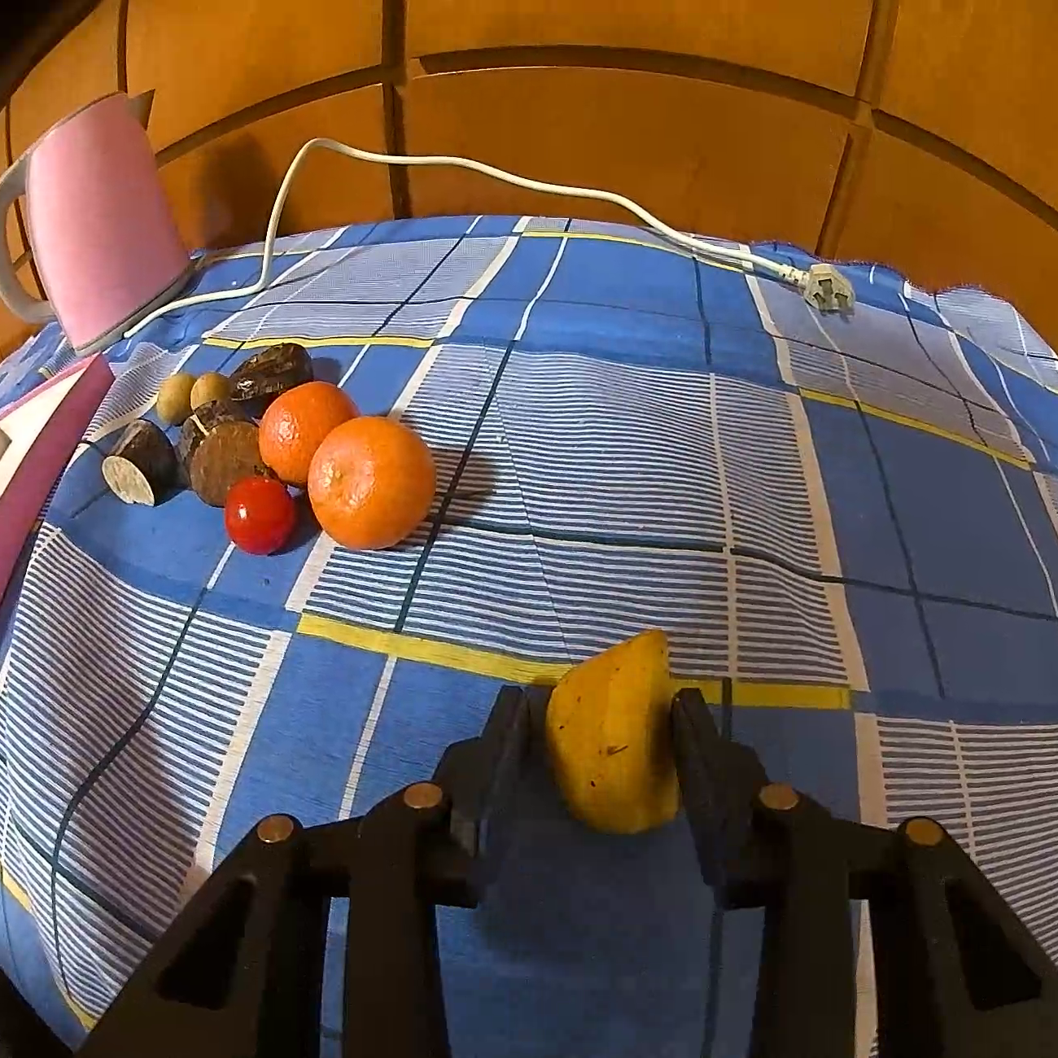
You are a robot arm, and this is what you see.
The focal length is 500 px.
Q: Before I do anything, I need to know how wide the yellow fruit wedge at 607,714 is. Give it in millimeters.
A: Side to side, the width of the yellow fruit wedge at 607,714 is about 28 mm.
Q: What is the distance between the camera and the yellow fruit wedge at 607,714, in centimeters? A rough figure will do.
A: The estimated depth of the yellow fruit wedge at 607,714 from the camera is 10 cm.
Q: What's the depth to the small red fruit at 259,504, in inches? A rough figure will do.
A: The small red fruit at 259,504 has a depth from the camera of 5 in.
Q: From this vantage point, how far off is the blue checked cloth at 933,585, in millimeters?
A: The camera sees the blue checked cloth at 933,585 at a depth of 161 mm.
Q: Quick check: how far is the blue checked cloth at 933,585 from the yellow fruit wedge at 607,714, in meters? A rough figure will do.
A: Going straight from the blue checked cloth at 933,585 to the yellow fruit wedge at 607,714 covers 0.14 m.
